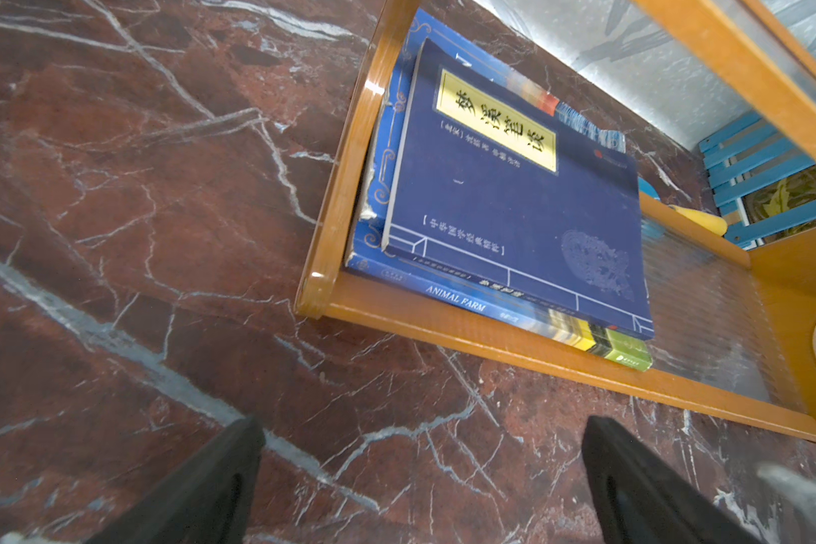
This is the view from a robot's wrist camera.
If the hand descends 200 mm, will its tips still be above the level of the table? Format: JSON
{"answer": false}
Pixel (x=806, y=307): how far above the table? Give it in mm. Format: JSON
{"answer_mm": 48}
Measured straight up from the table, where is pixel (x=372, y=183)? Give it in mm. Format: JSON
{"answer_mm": 44}
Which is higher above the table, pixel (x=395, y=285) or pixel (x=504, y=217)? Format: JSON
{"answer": "pixel (x=504, y=217)"}
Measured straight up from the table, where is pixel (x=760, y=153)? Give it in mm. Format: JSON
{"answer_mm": 63}
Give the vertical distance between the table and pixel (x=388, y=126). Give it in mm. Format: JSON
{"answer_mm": 49}
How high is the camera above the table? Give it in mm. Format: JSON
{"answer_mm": 169}
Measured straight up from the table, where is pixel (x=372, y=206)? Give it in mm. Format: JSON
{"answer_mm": 43}
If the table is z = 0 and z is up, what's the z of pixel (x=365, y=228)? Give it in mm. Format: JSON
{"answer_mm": 36}
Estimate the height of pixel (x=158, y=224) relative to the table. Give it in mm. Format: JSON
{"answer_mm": 0}
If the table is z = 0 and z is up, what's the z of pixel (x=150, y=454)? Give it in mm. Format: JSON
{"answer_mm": 0}
